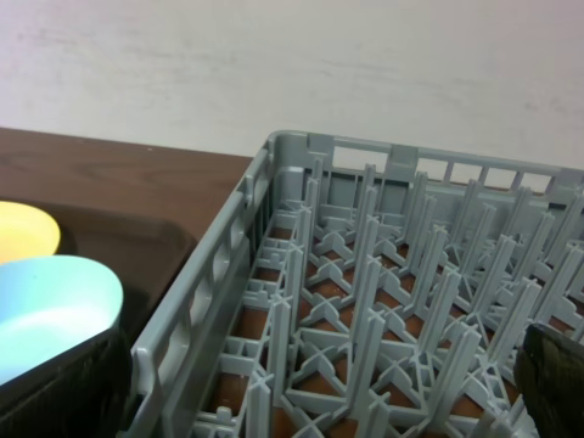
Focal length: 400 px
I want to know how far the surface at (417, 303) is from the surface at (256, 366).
Estimated: 0.152 meters.
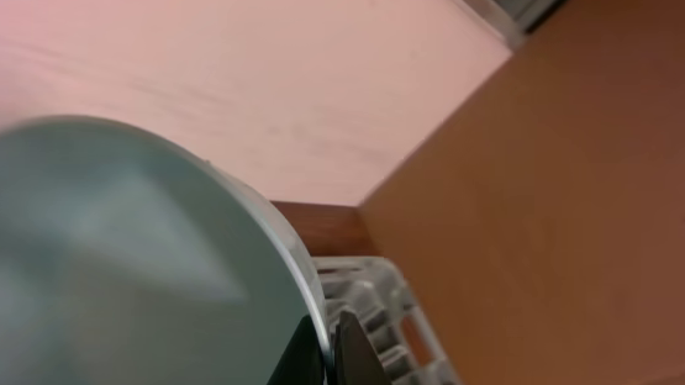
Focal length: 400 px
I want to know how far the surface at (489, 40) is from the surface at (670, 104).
Estimated: 0.207 meters.
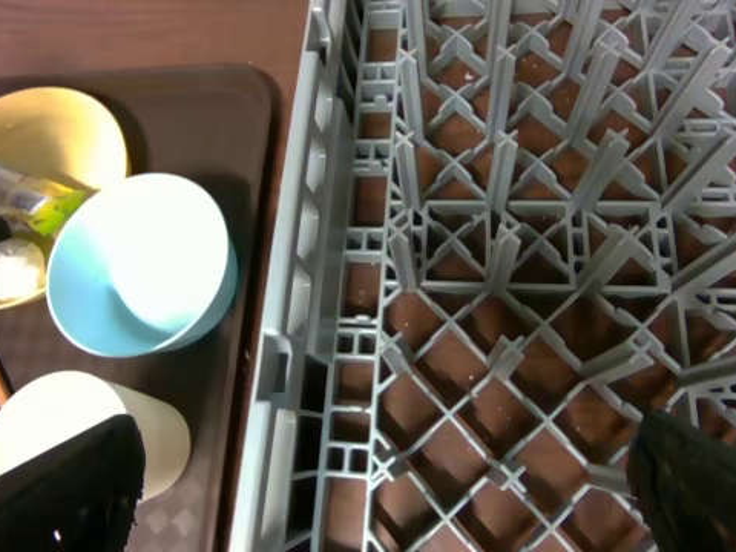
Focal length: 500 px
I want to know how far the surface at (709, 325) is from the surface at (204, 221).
Estimated: 0.317 meters.
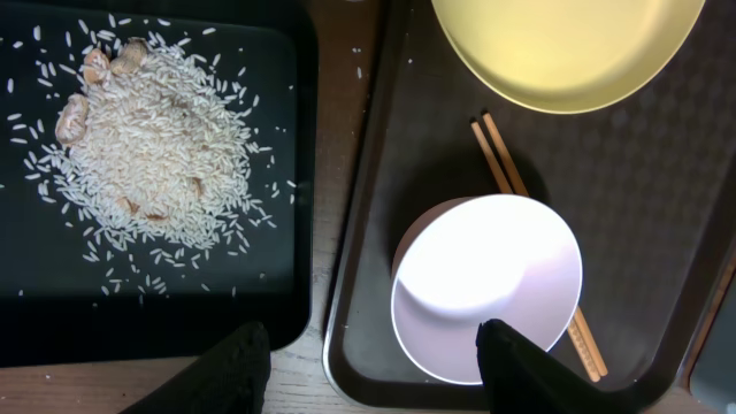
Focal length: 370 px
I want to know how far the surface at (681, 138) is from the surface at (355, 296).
Estimated: 0.264 meters.
